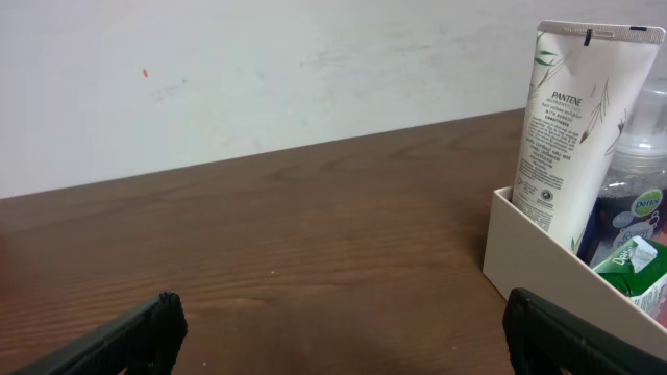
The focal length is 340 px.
Given the gripper's current pointing direction, how far ahead of the fingertips is the small green packet?
Answer: approximately 9.9 centimeters
how far is the white tube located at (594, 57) off the gripper line vertically in the hand cam
Answer: up: 5.5 centimeters
Work out how far left or right the small green packet is from the claw.
Answer: right: 18.8 centimeters
The white tube: left or right of the hand?
Answer: right
